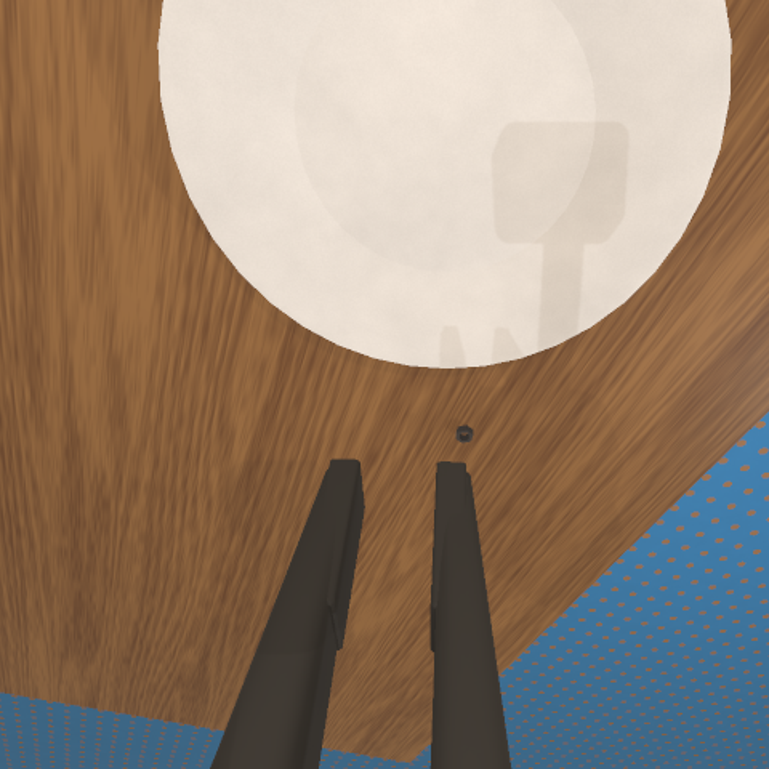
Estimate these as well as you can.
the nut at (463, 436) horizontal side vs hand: Right
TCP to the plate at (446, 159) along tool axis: 170 mm
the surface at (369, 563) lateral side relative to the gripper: Left
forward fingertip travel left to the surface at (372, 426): 174 mm
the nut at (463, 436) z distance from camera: 356 mm
